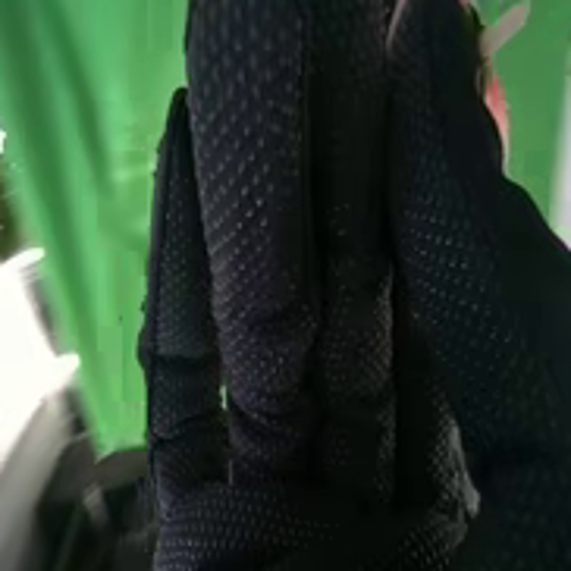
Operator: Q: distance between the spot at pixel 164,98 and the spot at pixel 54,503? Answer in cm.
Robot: 219 cm.
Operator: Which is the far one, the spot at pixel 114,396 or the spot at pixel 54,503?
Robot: The spot at pixel 54,503.
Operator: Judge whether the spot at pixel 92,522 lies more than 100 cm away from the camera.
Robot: Yes.
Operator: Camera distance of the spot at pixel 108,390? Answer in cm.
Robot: 140 cm.
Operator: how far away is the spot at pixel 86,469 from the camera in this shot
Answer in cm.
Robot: 256 cm.
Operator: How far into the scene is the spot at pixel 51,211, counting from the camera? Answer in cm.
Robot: 117 cm.
